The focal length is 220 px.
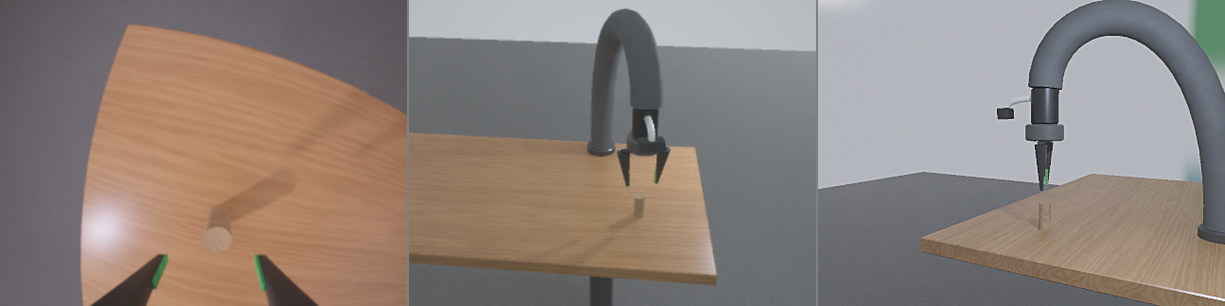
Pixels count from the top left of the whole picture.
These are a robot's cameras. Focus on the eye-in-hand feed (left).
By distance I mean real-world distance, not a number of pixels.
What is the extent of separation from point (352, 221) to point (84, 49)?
1.311m

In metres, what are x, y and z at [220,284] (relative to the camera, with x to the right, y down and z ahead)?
(0.018, 0.163, 0.241)

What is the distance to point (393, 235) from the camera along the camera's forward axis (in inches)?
8.42

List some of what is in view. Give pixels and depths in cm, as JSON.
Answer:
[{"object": "cylinder", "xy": [218, 229], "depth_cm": 17.6}]

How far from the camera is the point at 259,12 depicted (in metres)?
0.894

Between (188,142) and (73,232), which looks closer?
(188,142)

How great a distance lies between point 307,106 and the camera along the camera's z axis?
0.216 metres

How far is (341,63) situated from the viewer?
0.873m

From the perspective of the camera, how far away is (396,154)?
8.15 inches

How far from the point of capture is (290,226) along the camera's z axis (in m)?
0.227

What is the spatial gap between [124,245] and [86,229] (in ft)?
0.191

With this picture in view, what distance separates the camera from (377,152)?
210 millimetres

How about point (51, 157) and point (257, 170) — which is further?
point (51, 157)

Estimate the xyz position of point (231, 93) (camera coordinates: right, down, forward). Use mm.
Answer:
(29, -62, 223)

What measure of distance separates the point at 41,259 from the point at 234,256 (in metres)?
1.610

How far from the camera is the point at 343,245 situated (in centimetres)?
22.3

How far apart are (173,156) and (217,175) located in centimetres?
5.1
